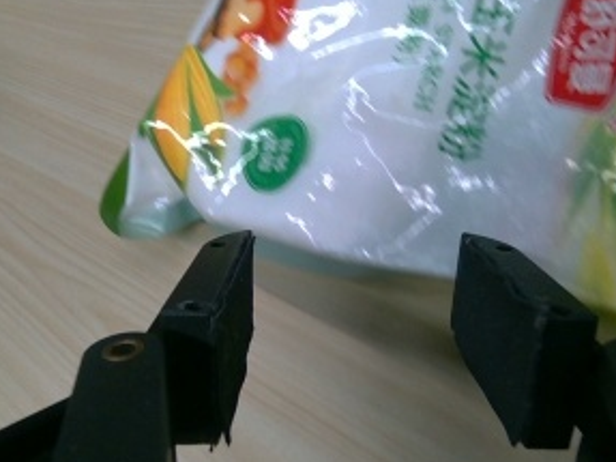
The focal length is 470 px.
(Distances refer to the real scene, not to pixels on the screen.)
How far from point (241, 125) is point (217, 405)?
0.327 ft

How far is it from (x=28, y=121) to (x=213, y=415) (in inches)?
9.48

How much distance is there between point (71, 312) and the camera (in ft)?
0.62

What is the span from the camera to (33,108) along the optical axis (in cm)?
25.4

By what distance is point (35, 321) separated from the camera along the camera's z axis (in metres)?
0.19

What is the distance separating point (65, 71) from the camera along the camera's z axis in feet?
0.84

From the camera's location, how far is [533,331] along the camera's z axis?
0.228 ft

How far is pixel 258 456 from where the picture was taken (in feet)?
0.47

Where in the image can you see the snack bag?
[456, 114]

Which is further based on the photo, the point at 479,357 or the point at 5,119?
the point at 5,119

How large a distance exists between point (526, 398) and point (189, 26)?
23.0 cm

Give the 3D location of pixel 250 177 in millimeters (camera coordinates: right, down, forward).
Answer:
(-18, -17, 146)

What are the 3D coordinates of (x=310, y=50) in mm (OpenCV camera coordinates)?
(1, -58, 149)

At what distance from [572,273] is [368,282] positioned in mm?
65

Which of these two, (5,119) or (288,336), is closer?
(288,336)

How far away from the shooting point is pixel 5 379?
0.19 metres

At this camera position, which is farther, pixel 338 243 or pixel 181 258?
pixel 181 258

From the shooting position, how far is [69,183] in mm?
220
